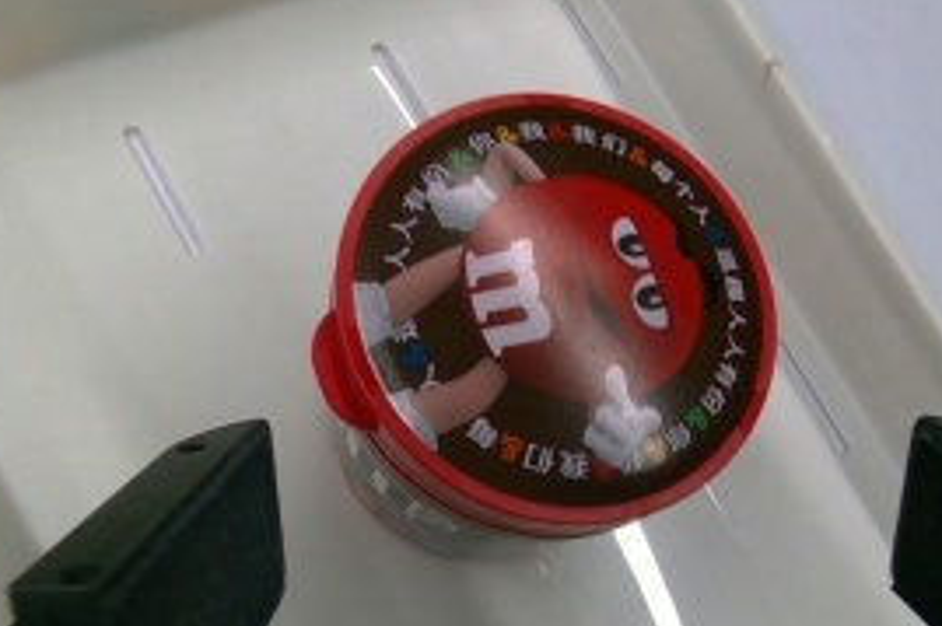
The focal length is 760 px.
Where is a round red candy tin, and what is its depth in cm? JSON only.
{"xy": [544, 337], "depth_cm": 10.2}
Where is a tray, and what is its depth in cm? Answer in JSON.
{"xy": [75, 155], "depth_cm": 17.0}
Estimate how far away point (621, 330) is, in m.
0.105
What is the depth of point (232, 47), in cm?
18.6
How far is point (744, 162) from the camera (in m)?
0.200
